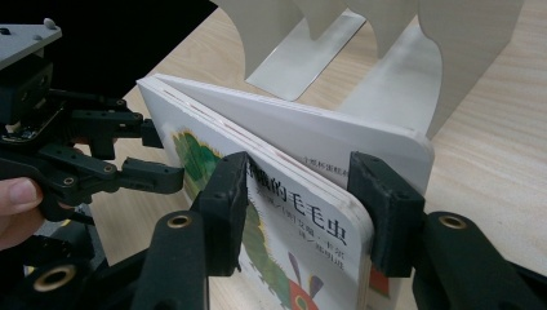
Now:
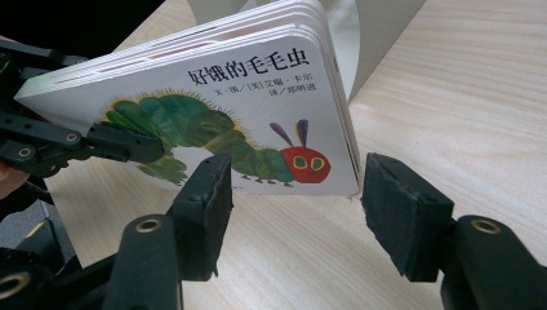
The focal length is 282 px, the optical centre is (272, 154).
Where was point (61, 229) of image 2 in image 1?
[92, 221]
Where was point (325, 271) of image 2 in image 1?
out of view
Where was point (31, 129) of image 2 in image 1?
moved
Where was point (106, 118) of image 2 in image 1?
moved
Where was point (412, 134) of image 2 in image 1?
[492, 211]
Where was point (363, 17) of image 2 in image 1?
[445, 78]
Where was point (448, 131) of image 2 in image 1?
[540, 213]
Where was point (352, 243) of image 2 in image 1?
out of view
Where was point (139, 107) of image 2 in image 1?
moved
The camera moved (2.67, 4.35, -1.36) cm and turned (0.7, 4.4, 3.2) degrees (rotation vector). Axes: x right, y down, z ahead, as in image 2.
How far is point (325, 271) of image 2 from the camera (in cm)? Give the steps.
Match in image 1: out of view, so can't triangulate
Depth by eye ≈ 17.3 cm
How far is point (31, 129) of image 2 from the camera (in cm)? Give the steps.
Match in image 1: it moved, so can't triangulate
Depth by eye ≈ 15.8 cm
